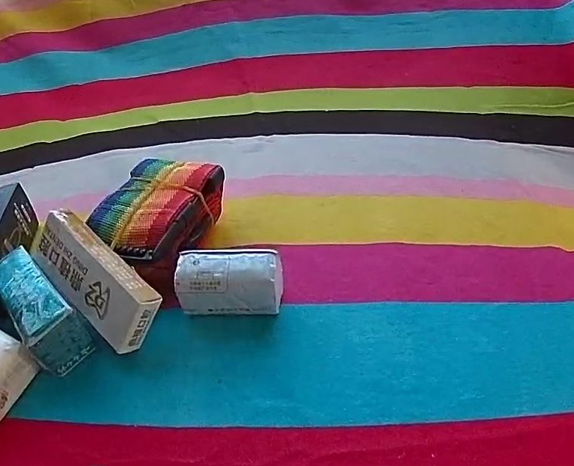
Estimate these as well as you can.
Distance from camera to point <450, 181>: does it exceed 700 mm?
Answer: No
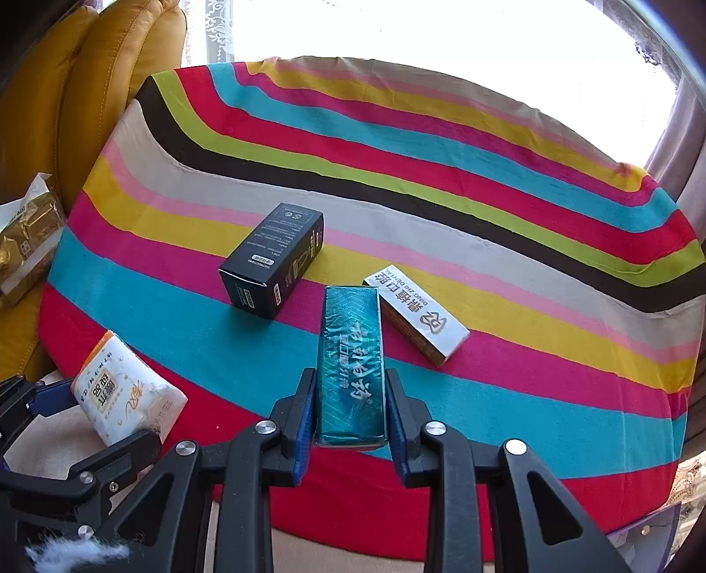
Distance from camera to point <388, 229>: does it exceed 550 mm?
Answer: No
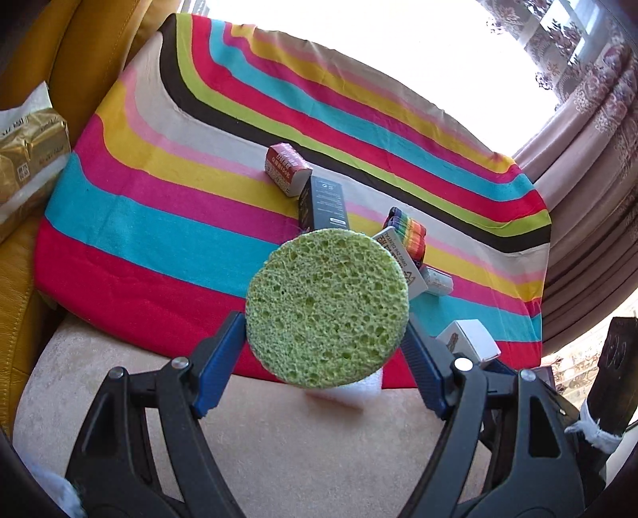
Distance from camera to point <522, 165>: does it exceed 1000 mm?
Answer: No
